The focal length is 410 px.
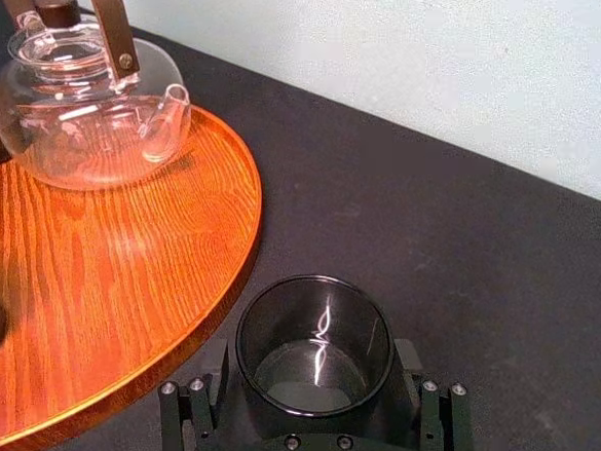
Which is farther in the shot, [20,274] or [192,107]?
[192,107]

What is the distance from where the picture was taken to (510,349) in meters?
0.230

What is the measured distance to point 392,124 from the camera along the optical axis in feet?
1.297

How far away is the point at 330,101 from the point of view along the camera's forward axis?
0.425 m

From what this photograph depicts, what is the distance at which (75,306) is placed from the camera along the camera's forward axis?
23.9 cm

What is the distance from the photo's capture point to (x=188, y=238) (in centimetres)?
27.9

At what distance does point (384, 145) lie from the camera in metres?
0.370

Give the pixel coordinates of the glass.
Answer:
(314, 332)

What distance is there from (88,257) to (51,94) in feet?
0.370

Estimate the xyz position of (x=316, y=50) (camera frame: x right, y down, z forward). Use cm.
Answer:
(1.6, -17.6, 40.9)

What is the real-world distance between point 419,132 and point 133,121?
257mm

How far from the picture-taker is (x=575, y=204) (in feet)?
1.042

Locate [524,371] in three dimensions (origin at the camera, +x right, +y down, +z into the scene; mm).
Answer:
(123, 80, 221)

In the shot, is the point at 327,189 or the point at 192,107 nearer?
the point at 327,189

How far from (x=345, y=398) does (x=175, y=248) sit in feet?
0.490

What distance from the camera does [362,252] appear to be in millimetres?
279

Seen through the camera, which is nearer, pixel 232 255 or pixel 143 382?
pixel 143 382
